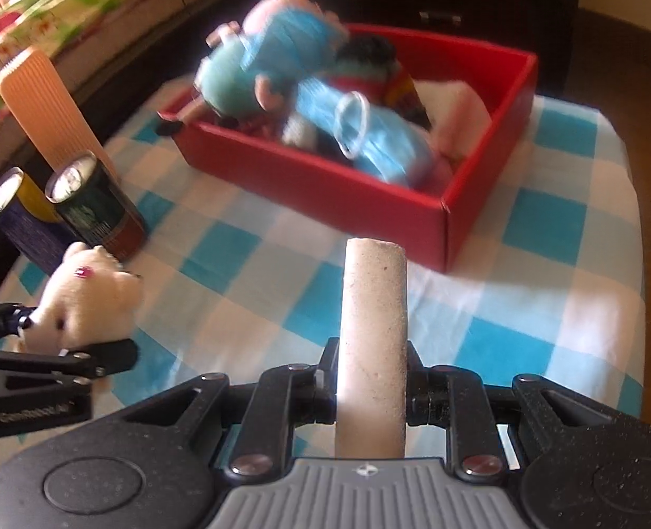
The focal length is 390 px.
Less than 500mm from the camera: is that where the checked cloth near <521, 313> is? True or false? True
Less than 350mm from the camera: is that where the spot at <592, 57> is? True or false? False
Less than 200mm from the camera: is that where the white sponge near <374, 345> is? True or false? True
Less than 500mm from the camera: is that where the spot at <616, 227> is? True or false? True
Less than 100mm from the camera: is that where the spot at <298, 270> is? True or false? False
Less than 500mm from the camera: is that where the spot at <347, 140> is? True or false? True
